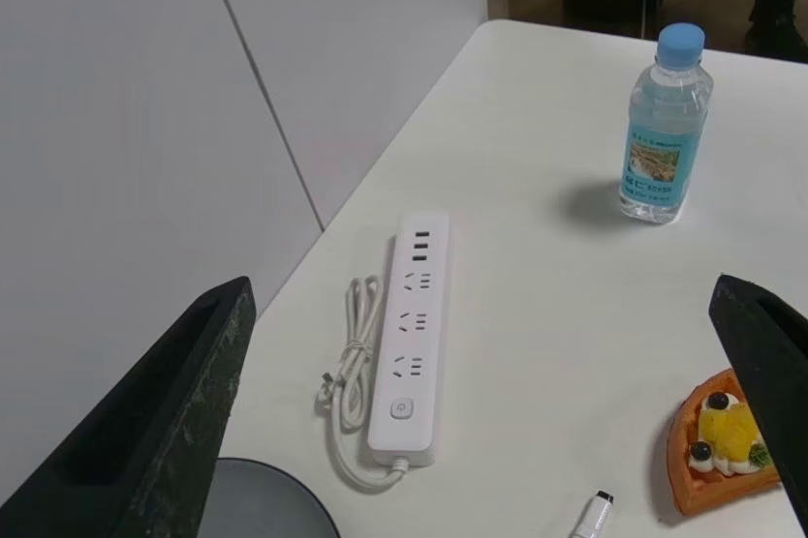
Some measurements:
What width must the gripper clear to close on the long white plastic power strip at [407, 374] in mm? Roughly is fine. 50 mm
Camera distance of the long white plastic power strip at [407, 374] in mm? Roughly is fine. 484 mm
